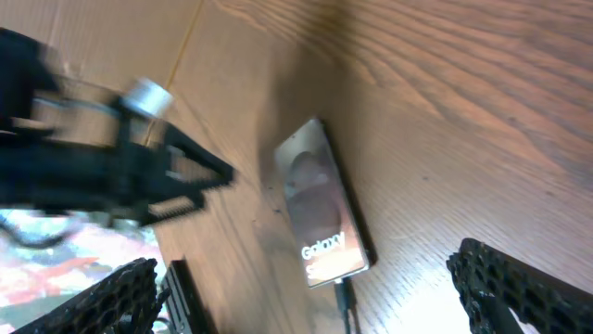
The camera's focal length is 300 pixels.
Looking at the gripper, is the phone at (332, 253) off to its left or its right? right
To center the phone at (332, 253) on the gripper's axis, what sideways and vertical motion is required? right 0.035 metres / down 0.119 metres
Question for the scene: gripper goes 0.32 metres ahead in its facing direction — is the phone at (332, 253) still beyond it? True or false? false
